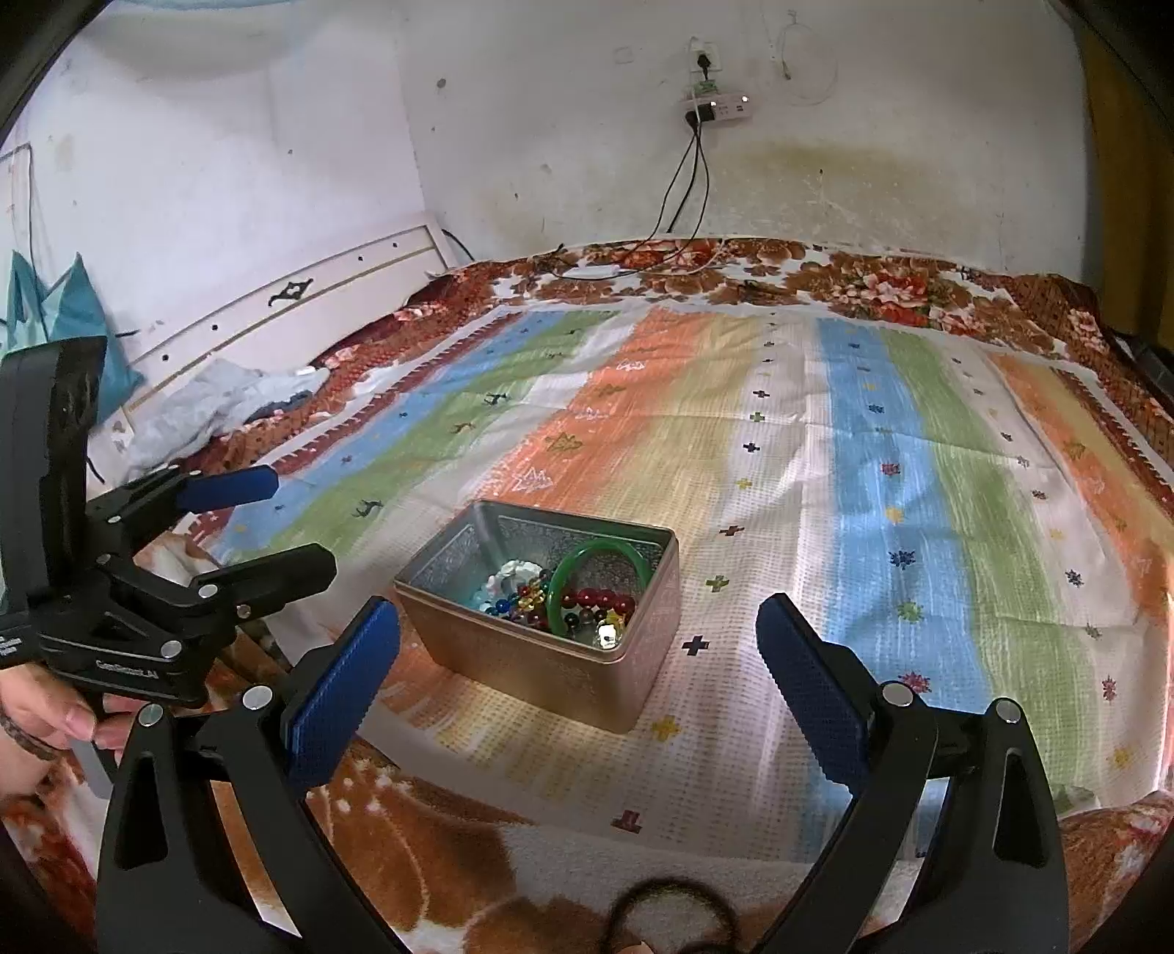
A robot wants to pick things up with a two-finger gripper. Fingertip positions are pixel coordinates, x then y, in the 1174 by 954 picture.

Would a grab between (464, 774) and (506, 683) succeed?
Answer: No

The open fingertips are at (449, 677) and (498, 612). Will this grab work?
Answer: Yes

